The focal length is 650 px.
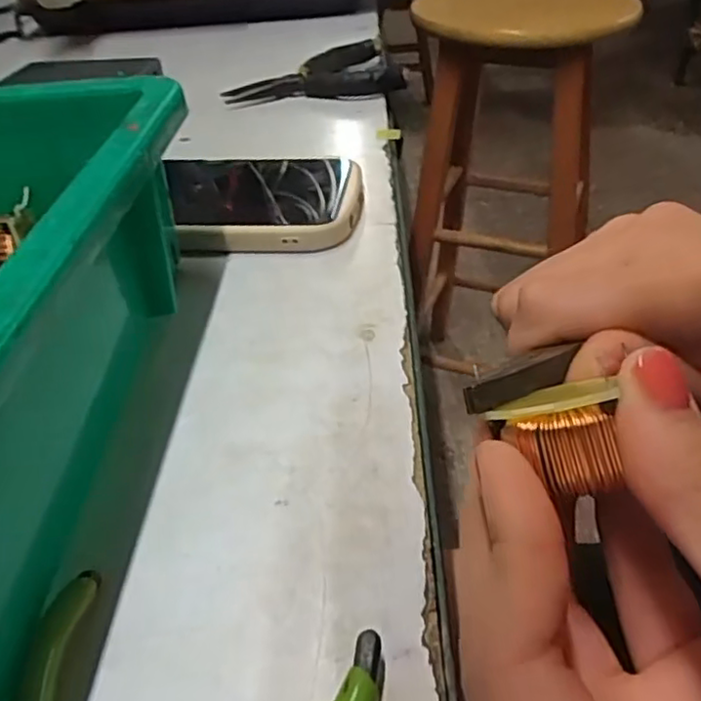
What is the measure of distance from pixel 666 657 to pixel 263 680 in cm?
8.5

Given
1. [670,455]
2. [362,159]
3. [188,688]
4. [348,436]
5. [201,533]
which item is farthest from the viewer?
[362,159]

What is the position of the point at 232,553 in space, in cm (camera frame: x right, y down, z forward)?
(-3.1, 5.3, 17.5)

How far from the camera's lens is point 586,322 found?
0.540 feet

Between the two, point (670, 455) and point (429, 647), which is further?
point (429, 647)

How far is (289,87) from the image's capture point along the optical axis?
449 mm

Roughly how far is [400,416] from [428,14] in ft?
2.454

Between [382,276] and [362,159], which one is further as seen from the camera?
[362,159]

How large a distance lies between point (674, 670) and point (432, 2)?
88.3 centimetres

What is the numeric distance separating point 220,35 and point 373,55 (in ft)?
0.689

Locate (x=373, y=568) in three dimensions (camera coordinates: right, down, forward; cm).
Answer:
(0.6, 5.5, 16.8)

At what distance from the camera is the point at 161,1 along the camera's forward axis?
61.3 centimetres

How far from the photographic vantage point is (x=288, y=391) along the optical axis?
22.2 cm

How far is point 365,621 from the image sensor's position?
15.8 cm

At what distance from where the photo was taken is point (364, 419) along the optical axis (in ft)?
0.686

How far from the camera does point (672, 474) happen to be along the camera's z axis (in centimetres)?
11.2

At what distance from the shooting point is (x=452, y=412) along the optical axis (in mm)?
1228

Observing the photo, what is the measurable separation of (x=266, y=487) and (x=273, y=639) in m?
0.045

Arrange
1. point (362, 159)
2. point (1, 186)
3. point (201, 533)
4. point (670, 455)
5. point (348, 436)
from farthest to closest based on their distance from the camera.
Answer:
point (362, 159), point (1, 186), point (348, 436), point (201, 533), point (670, 455)

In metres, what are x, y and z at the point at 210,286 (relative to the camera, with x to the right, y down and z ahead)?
(-0.059, -0.027, 0.274)

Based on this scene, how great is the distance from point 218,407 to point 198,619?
0.073 metres

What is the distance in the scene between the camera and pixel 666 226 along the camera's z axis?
17.4 cm

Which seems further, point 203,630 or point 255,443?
point 255,443
